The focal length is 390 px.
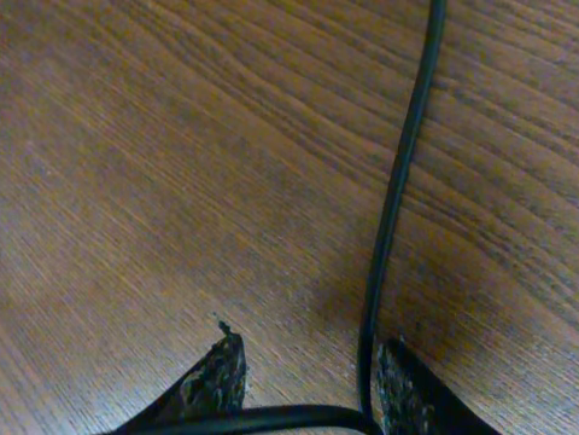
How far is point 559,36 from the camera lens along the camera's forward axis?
8.0 cm

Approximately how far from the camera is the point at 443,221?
9.0 centimetres

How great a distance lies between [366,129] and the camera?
0.321ft

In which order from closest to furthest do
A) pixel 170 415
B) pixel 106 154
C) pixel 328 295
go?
pixel 170 415
pixel 328 295
pixel 106 154

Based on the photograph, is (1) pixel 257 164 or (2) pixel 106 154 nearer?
(1) pixel 257 164

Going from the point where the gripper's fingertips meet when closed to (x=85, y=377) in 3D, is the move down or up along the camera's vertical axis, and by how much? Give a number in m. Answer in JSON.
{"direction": "down", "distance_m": 0.021}

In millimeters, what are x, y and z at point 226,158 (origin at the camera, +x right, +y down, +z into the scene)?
(-18, -17, 115)

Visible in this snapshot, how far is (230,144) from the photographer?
0.114 meters

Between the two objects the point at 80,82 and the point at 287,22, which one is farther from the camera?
the point at 80,82

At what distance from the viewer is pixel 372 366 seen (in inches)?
3.87

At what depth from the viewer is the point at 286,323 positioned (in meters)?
0.108

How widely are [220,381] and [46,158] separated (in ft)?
0.377

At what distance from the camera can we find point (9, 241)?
0.502 feet

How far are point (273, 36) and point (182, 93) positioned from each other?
0.033 m

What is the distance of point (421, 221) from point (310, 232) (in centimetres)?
2.9

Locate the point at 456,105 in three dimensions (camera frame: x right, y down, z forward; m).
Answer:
(0.039, -0.026, 0.089)

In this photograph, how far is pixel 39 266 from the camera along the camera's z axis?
14.7 centimetres

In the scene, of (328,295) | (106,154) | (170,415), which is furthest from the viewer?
(106,154)

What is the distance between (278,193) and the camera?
10.8 cm

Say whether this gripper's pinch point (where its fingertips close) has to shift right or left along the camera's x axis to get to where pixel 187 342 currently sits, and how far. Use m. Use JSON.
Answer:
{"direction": "left", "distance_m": 0.037}

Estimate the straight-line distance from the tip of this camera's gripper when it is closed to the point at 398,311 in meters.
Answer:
0.023

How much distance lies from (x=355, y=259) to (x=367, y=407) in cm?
3.8

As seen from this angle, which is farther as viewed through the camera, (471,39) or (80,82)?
(80,82)

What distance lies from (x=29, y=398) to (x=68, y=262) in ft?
0.179

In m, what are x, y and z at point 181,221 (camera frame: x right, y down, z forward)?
(-0.032, 0.001, 0.121)

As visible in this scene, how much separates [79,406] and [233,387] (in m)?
0.091

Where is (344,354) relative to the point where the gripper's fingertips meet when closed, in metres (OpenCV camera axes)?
(0.008, 0.002, 0.006)
